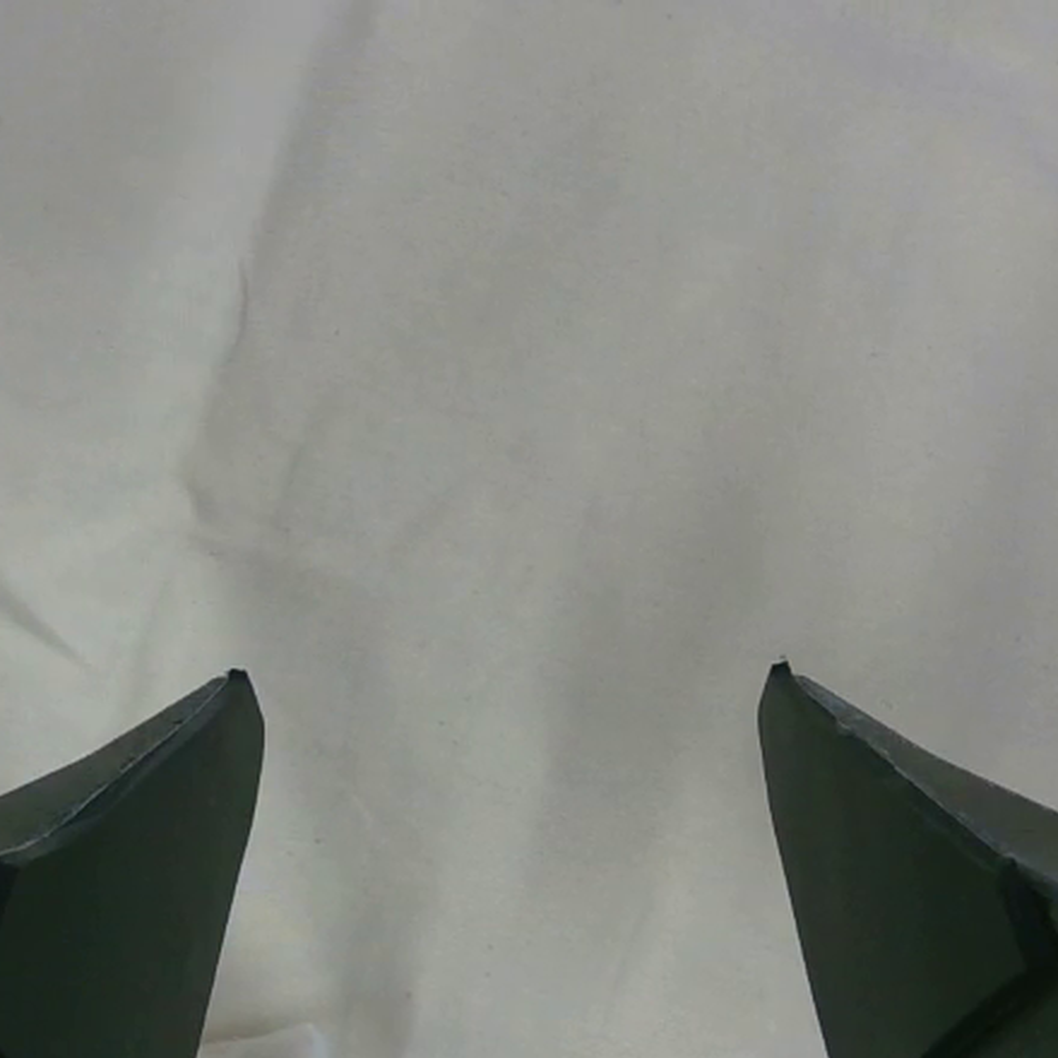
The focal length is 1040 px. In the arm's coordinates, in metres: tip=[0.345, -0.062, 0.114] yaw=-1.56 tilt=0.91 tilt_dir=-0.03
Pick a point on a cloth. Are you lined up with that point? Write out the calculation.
Cloth: pixel (491, 366)
Going straight down, the gripper lands at: (489, 661)
Gap right in the image ~ 0.000 m
Gap up in the image ~ 0.071 m
Image right, in the arm's axes = (cos(yaw), sin(yaw)) = (cos(-1.56), sin(-1.56)) = (0.011, -1.000)
Image up, in the arm's axes = (-sin(yaw), cos(yaw)) = (1.000, 0.011)
Move = gap right * image right + gap up * image up = 0.000 * (0.011, -1.000) + 0.071 * (1.000, 0.011) = (0.071, 0.001) m
Goal = tip + move = (0.345, -0.062) + (0.071, 0.001) = (0.416, -0.061) m
Distance to move = sqrt(0.071**2 + 0.001**2) = 0.071 m
Lined up (within 0.02 m)? 0.071 >= 0.02, so no
